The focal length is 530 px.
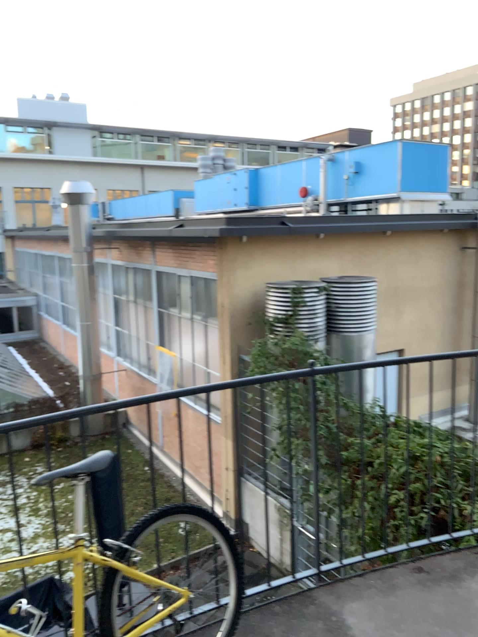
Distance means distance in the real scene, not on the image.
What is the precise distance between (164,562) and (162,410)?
597 mm

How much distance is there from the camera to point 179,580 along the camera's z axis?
208cm

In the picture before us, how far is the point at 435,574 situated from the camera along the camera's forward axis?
251cm

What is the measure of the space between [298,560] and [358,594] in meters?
0.29

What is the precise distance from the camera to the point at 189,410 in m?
2.14

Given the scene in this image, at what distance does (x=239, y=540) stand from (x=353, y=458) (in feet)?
2.16

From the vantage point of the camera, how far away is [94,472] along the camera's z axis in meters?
1.92

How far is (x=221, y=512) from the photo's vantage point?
225 cm

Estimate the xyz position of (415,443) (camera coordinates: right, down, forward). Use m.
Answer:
(0.88, 0.65, 2.63)

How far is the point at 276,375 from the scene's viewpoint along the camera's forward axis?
7.49ft

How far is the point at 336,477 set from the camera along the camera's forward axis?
8.22 feet

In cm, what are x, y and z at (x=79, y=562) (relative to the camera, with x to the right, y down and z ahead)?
(-53, 84, 178)

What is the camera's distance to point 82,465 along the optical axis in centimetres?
190

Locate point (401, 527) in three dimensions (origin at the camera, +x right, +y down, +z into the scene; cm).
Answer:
(81, 108, 265)

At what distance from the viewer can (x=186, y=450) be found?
7.17ft

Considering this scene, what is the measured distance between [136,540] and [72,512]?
0.32 m
